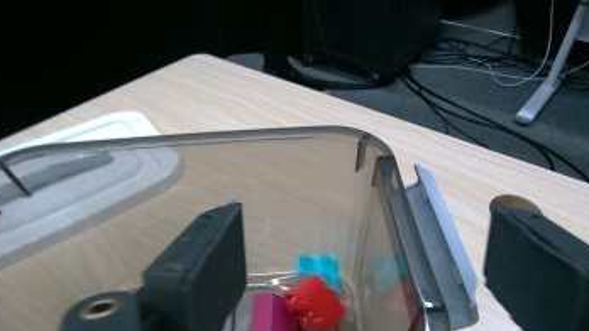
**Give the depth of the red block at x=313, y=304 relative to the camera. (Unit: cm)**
That's 24.6 centimetres.

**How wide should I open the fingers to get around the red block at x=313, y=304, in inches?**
That'd be about 1.2 inches.

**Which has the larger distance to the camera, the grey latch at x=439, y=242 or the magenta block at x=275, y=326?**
The magenta block is further away.

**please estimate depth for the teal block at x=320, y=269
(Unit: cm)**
That's 28.0 centimetres.

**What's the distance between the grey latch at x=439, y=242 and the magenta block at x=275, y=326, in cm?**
Just about 12.3 centimetres.

